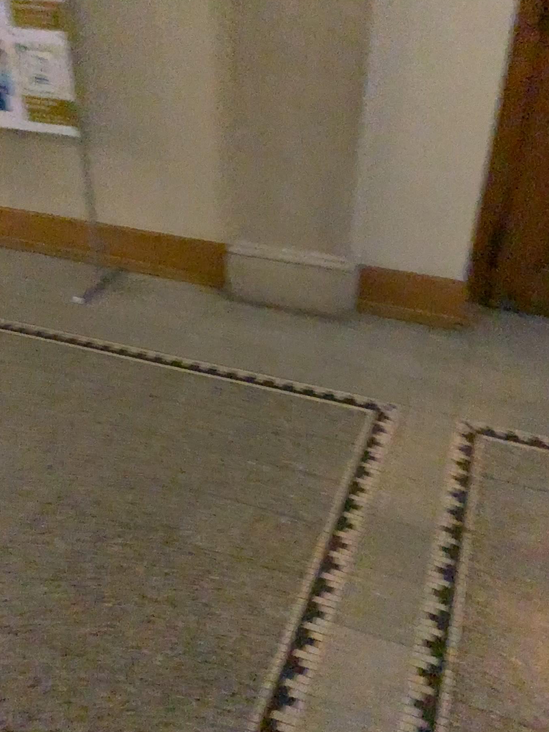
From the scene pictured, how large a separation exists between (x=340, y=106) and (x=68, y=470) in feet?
5.70

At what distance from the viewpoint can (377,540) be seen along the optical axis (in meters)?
1.87

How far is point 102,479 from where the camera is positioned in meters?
2.06

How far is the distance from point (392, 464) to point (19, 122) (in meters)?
2.30

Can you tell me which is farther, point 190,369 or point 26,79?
point 26,79

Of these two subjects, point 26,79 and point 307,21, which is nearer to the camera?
point 307,21

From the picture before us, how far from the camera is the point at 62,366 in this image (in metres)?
2.64

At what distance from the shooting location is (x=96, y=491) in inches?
79.5

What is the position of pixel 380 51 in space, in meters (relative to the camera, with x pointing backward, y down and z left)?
(-2.51, -1.23, -0.42)

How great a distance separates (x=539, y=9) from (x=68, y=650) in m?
2.69

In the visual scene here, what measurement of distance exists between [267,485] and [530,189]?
5.99 feet

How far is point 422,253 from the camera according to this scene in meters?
2.89

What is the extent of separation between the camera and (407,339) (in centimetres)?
289

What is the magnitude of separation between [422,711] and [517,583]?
494 mm

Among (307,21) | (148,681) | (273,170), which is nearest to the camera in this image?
(148,681)

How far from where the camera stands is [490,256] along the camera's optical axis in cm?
307

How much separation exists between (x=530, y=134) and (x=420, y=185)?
0.52 meters

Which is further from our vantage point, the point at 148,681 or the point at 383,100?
the point at 383,100

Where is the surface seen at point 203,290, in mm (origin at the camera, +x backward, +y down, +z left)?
(-3292, -388, 363)

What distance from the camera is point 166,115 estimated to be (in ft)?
9.85

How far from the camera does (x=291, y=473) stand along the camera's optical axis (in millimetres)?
2112

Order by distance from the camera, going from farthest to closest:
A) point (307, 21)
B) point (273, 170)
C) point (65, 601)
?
point (273, 170) > point (307, 21) > point (65, 601)

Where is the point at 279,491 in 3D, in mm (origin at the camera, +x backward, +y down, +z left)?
(-2034, 393, -16)
